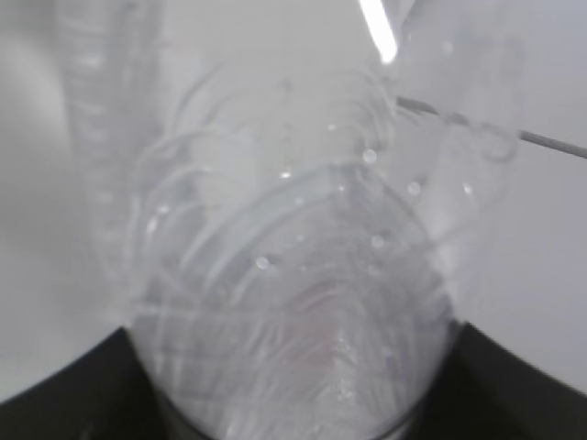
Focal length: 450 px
Is the surface at [36, 368] nearer to the camera than the surface at [526, 256], or the other way round?
The surface at [36, 368]

Is the surface at [524, 336] nearer to the camera than the surface at [56, 136], or the other way round?
The surface at [56, 136]

Is the surface at [534, 276] nearer to the camera than the surface at [74, 201], or the other way round?
The surface at [74, 201]

How far from the camera would you say the surface at [551, 232] is?
31.2 cm

Compute the norm of the vector from the surface at [524, 336] to the surface at [551, 232].
7.4 cm

